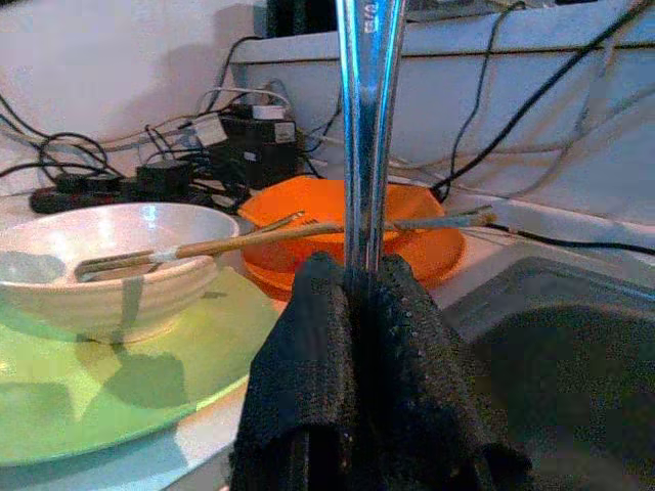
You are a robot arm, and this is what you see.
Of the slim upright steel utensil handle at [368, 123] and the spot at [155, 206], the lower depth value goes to the slim upright steel utensil handle at [368, 123].
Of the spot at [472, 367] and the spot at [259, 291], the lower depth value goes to the spot at [472, 367].
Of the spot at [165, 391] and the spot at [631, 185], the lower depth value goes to the spot at [165, 391].
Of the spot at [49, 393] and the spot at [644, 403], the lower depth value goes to the spot at [49, 393].
